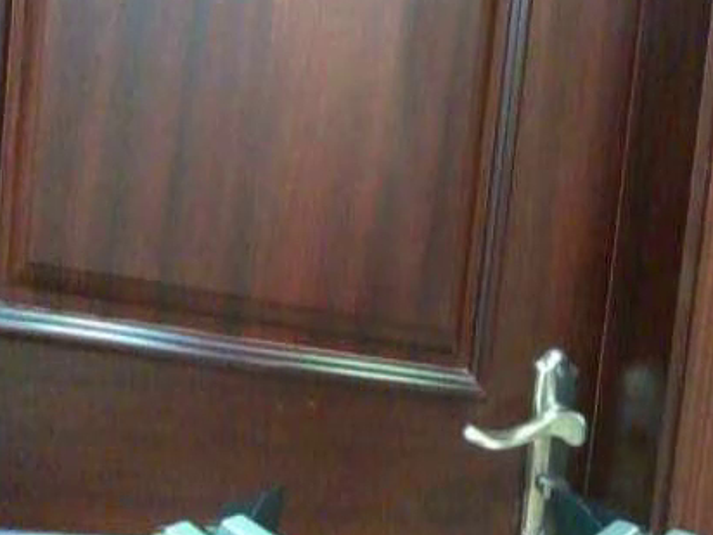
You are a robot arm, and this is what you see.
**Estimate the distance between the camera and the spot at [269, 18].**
Depth: 492 mm.

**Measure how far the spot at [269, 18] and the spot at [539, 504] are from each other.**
They're about 409 mm apart.

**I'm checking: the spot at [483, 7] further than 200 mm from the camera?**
Yes

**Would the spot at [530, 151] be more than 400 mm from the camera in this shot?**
Yes

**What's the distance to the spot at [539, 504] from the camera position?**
The camera is 514 mm from the spot at [539, 504].

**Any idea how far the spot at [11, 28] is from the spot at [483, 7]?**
Around 391 mm.

